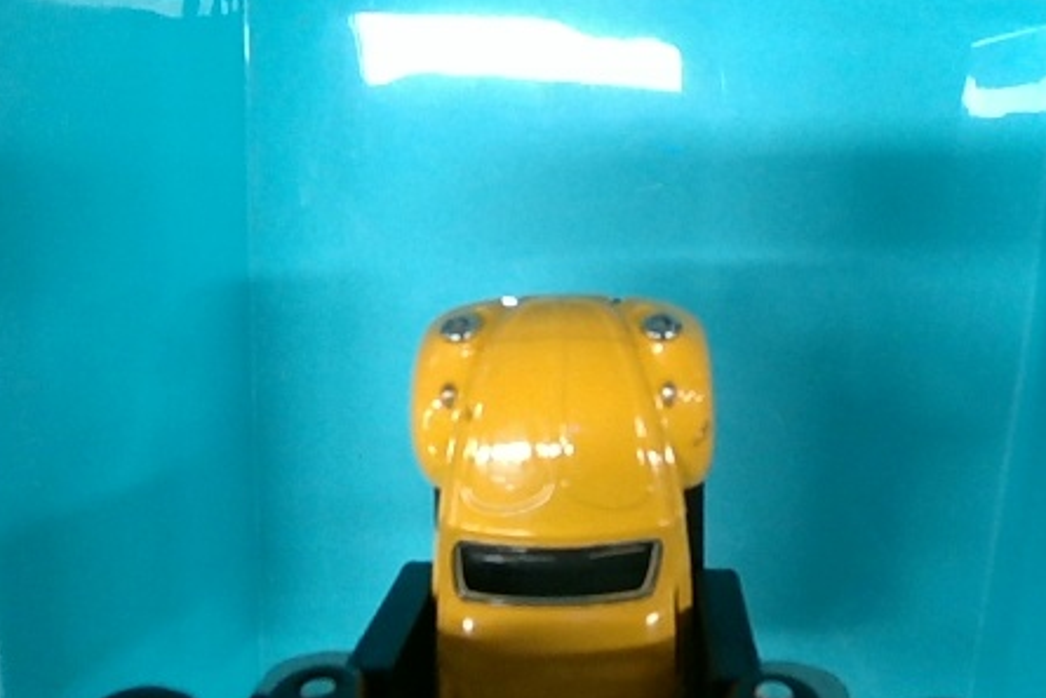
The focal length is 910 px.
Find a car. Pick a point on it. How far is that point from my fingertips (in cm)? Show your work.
Where the fingertips would meet: pixel (568, 650), depth ≈ 16.4 cm
Car: pixel (560, 555), depth ≈ 13.1 cm
Forward = object depth - fingertip depth = 13.1 - 16.4 = -3.3 cm
Right of the fingertips ≈ 0.1 cm
Down from the fingertips ≈ -2.6 cm
Straight-line distance = √(forward² + right² + down²) = √((-3.3)² + 0.1² + (-2.6)²) = 4.2 cm
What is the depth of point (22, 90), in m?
0.167
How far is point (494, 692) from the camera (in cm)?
12.8
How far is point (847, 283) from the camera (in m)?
0.252
